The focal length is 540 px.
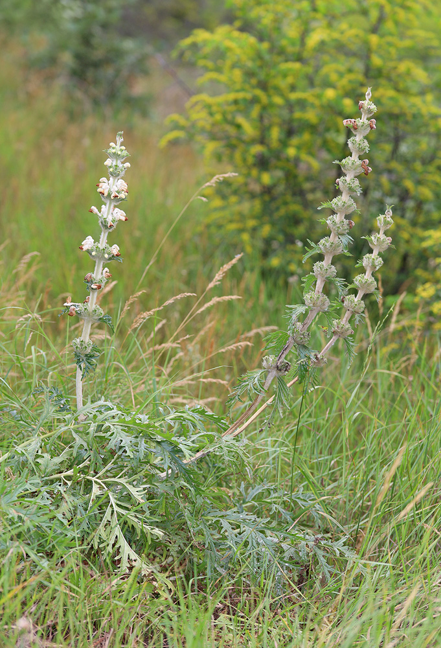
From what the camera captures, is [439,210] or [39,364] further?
[439,210]

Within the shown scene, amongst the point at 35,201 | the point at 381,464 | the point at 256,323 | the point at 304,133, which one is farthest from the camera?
the point at 35,201

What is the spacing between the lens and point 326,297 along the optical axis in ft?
6.00

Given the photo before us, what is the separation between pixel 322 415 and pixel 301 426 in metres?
0.22

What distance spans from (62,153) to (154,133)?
2.28 meters

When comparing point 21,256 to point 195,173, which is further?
point 195,173

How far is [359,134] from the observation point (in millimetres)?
1816

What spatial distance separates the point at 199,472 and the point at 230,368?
1.27 metres

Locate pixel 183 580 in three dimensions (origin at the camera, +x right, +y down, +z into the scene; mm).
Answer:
(-133, 924, 1930)

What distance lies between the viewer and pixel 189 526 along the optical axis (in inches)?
73.0

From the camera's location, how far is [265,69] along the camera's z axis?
13.9ft

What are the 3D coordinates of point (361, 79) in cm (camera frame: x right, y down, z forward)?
(105, -183, 402)

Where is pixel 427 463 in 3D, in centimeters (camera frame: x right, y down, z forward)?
(89, 60, 231)

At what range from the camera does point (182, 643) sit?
1.74 metres

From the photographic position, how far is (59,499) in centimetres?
187

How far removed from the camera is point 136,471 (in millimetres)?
1868

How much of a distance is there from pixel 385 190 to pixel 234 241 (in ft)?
4.27

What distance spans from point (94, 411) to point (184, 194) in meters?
4.11

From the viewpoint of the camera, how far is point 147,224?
15.7ft

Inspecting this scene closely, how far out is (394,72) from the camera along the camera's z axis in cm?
414

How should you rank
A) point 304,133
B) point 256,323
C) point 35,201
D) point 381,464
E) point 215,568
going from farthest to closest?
point 35,201 → point 304,133 → point 256,323 → point 381,464 → point 215,568

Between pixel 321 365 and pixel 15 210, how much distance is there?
149 inches

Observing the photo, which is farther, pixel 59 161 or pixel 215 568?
pixel 59 161
